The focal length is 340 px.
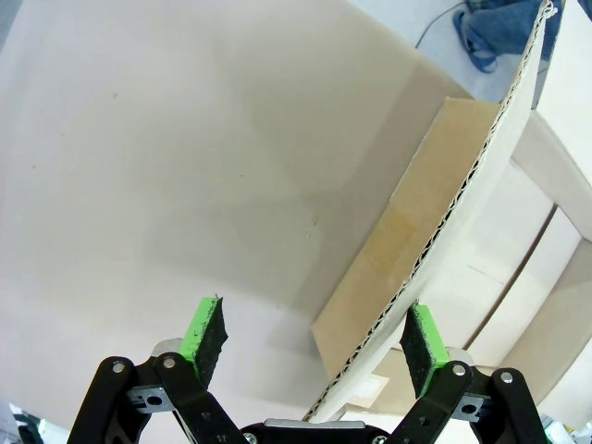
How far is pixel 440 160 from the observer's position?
0.25 metres

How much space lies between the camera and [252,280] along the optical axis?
0.29 m

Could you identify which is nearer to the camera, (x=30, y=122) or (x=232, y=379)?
(x=30, y=122)

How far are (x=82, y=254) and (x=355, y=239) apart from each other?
0.809ft

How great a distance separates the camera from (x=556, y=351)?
13.57 inches

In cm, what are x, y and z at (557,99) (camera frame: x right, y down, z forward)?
(17.8, -8.7, 16.7)

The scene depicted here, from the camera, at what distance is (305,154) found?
0.26 metres

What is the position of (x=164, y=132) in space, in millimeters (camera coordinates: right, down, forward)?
(-100, -71, 234)

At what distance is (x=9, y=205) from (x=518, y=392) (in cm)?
36.5

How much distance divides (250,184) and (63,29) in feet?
0.68

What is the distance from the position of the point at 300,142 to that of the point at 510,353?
446 mm

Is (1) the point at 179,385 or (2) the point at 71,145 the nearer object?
(1) the point at 179,385

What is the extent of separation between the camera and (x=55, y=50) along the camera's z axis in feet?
0.62

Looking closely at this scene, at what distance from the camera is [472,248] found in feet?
1.07

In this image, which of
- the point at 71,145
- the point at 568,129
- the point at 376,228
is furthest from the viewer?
the point at 376,228

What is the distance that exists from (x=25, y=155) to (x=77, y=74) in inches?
3.31

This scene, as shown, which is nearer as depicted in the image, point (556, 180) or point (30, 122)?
point (30, 122)

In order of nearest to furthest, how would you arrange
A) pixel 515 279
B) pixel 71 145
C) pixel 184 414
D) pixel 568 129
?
pixel 184 414, pixel 568 129, pixel 71 145, pixel 515 279

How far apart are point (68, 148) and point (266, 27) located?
18.2 centimetres

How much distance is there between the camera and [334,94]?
9.69 inches

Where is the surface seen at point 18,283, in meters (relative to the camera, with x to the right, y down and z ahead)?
(-0.280, 0.057, 0.252)

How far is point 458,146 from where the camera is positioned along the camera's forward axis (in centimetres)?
23.2

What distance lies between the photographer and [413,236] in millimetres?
247
